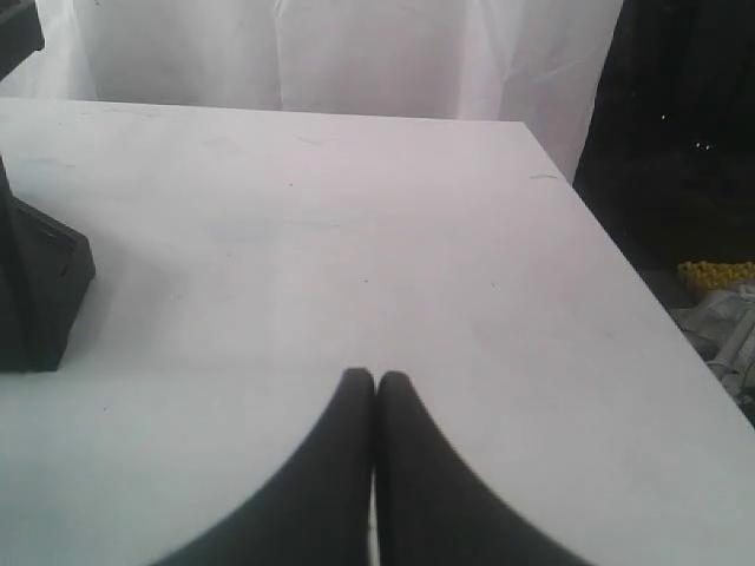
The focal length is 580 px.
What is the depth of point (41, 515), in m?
0.266
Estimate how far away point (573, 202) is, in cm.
55.0
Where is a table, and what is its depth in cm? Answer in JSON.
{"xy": [355, 236], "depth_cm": 48.1}
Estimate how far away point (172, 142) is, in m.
0.620
